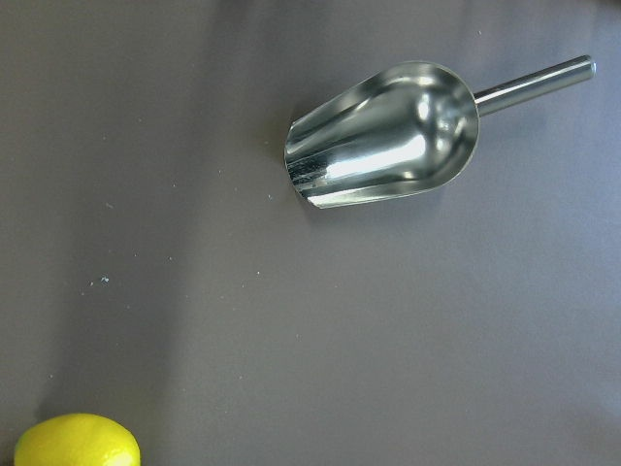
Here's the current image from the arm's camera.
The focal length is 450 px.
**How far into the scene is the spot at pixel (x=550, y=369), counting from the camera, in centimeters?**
40.1

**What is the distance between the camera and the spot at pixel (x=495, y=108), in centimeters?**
33.9

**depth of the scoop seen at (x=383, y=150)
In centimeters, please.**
35.0

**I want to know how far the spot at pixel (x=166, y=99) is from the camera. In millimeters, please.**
351

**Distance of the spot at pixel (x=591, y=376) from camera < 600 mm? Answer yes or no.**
yes

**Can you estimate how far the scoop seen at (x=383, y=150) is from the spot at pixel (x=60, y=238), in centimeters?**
25.9

